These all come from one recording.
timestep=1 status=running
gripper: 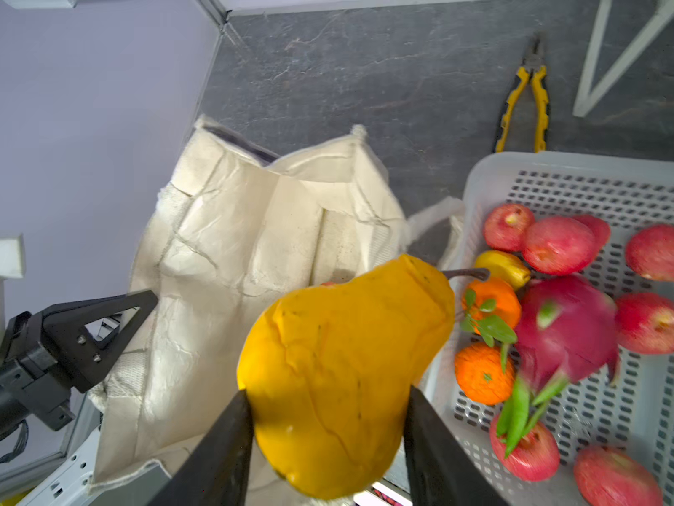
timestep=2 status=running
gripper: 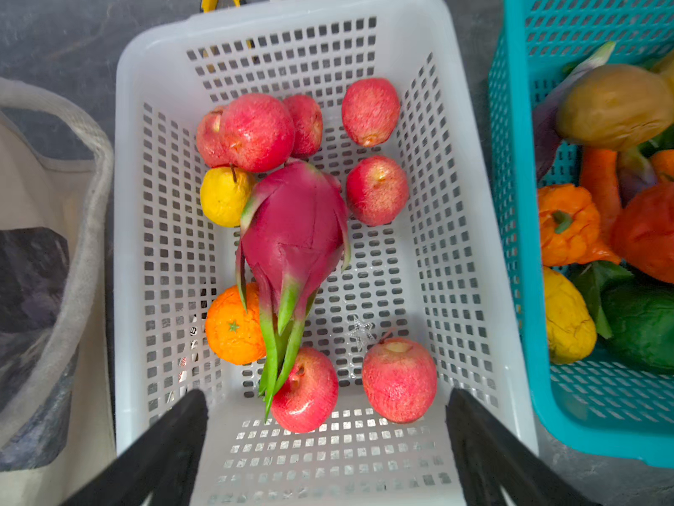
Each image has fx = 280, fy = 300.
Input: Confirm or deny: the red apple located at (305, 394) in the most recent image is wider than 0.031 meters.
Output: Yes
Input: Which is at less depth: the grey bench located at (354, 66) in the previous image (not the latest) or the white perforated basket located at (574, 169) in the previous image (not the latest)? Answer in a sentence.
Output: The white perforated basket is the nearer one.
